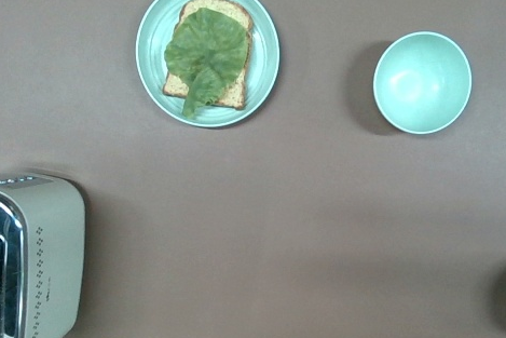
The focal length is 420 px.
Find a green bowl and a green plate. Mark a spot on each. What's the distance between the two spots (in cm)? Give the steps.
Green bowl: at (421, 85), depth ~ 60.8 cm
Green plate: at (155, 32), depth ~ 58.4 cm
Offset in the image plane ~ 38.6 cm
Depth offset = 60.8 - 58.4 = 2.4 cm
Distance = sqrt(offset in the image plane**2 + depth offset**2) = sqrt(38.6**2 + 2.4**2) = 38.7 cm
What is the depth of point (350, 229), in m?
0.648
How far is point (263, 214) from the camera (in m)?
0.641
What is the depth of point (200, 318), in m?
0.663
